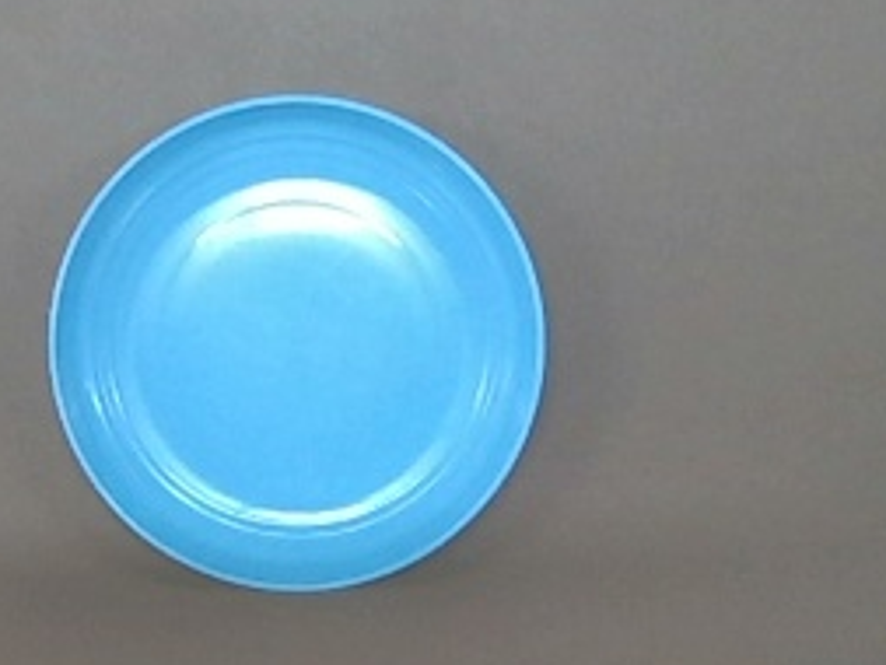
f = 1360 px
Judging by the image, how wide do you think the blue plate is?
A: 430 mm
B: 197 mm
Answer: B: 197 mm
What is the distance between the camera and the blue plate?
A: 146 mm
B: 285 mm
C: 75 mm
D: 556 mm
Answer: D: 556 mm
